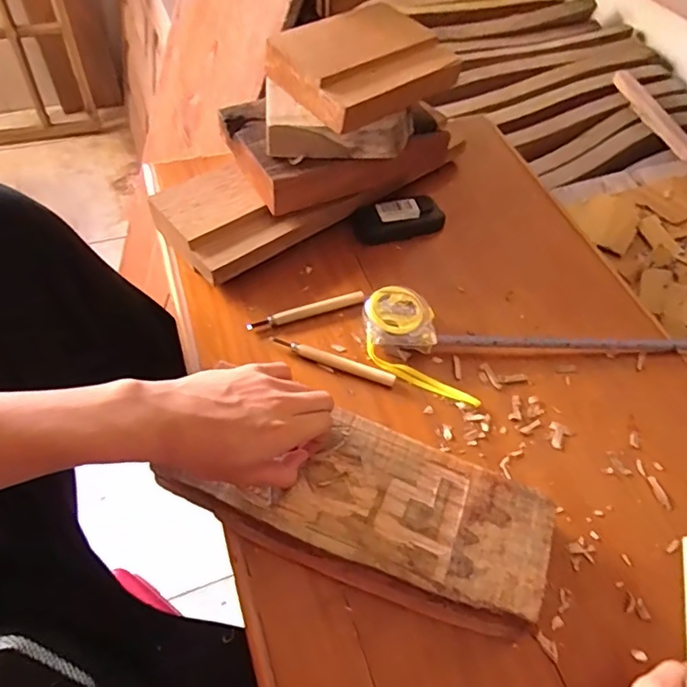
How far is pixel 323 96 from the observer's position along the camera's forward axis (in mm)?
526

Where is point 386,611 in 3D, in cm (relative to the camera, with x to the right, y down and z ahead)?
(3.3, 20.3, 40.6)

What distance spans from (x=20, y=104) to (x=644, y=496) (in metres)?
2.285

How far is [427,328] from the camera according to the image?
0.538 metres

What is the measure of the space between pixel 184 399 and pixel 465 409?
0.892 feet

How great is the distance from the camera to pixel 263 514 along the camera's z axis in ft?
1.341

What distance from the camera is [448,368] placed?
1.790 ft

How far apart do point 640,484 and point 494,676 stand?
0.720 feet

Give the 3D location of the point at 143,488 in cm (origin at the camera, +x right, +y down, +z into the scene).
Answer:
(-43.8, 31.8, 117.1)

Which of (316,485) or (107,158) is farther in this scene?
(107,158)

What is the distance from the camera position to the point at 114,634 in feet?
1.453

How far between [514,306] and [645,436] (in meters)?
0.185

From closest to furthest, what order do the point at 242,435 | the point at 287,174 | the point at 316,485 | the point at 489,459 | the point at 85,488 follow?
1. the point at 242,435
2. the point at 316,485
3. the point at 489,459
4. the point at 287,174
5. the point at 85,488

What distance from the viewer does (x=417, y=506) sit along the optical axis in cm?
42.1

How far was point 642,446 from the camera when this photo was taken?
51.1 cm

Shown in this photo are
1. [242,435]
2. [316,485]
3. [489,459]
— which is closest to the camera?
[242,435]

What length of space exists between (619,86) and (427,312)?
34.10 inches

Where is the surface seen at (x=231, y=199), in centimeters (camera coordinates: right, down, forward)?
(-12.4, -15.9, 59.1)

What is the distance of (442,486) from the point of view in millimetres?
433

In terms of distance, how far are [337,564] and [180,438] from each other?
0.498 ft

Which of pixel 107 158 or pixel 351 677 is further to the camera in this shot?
pixel 107 158

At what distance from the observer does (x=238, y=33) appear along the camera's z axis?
72.0 cm

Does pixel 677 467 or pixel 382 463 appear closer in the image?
pixel 382 463
